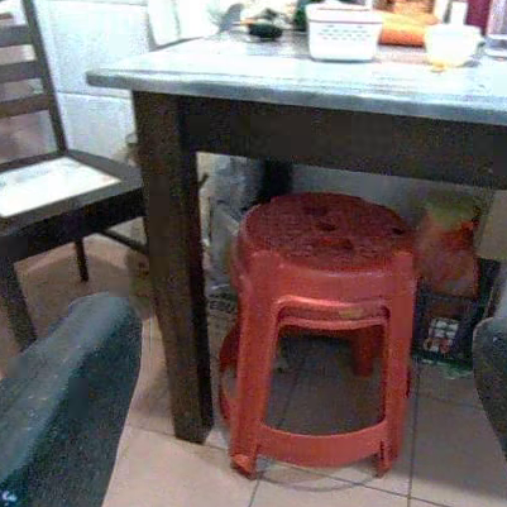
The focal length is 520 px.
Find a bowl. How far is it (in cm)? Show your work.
Pixel: (452, 44)
Opposite edges: (425, 45), (478, 45)
Span in the image = 478 − 425 = 53 px
Physical span ≈ 7.0 cm
Distance from the camera = focal length × physical span ÷ span in the image = 520 × 7.0 ÷ 53 = 68.7 cm
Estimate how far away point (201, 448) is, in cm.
104.0
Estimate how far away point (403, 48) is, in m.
0.83
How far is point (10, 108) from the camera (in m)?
1.16
